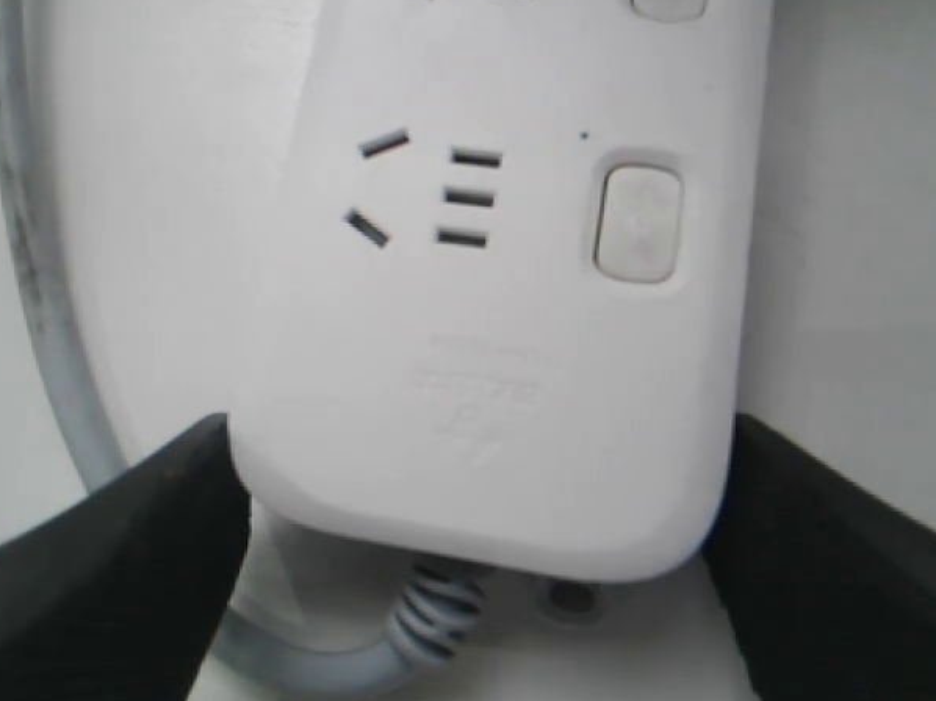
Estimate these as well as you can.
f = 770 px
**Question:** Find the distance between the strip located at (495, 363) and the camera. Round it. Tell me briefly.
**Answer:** The camera is 0.10 m from the strip located at (495, 363).

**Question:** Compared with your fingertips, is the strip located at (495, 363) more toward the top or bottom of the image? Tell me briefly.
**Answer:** The strip located at (495, 363) is closer to the top edge than the fingertips.

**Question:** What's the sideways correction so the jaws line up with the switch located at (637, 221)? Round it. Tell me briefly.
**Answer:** 0.02 m right.

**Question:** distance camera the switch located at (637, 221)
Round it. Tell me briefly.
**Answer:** Approximately 0.10 m.

